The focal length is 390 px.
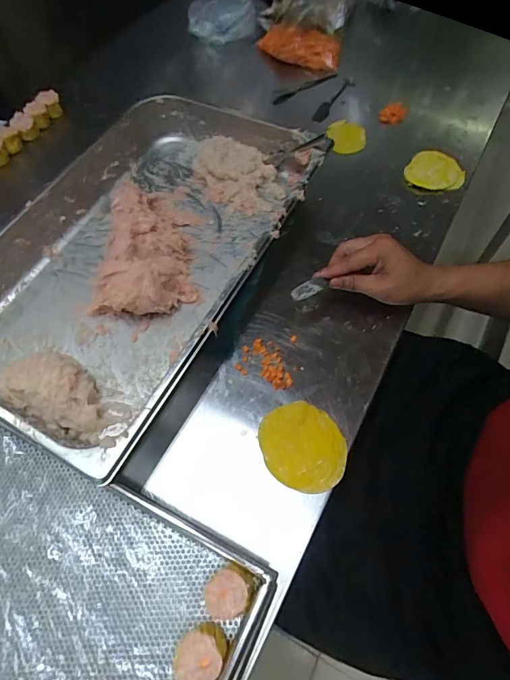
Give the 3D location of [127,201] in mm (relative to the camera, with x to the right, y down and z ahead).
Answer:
(-167, -182, 513)

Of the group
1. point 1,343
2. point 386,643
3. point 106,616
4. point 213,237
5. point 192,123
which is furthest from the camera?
point 192,123

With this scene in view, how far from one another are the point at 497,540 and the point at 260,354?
28.9cm

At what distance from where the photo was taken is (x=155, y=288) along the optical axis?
1.515 ft

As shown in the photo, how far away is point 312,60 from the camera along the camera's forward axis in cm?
81.3

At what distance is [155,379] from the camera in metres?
0.47

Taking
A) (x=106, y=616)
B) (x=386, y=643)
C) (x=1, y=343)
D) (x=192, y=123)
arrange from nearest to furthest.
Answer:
(x=106, y=616)
(x=386, y=643)
(x=1, y=343)
(x=192, y=123)

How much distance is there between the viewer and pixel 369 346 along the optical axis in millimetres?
478

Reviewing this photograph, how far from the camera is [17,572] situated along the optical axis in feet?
1.19

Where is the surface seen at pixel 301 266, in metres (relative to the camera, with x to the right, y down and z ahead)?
(0.065, -0.104, 0.548)

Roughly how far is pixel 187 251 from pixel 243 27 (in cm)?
63.0

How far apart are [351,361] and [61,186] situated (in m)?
0.46

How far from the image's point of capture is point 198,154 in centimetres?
62.8

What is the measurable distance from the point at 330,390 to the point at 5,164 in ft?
2.17

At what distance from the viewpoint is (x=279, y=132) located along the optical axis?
0.58 metres

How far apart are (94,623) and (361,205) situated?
601mm

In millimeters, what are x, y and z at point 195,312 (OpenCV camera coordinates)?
(-78, -37, 512)

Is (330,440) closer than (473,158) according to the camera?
Yes

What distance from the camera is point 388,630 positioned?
39.5 centimetres

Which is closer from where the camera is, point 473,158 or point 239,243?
point 239,243

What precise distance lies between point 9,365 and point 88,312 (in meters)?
0.11

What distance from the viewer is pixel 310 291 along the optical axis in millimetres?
456

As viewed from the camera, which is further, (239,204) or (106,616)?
(239,204)
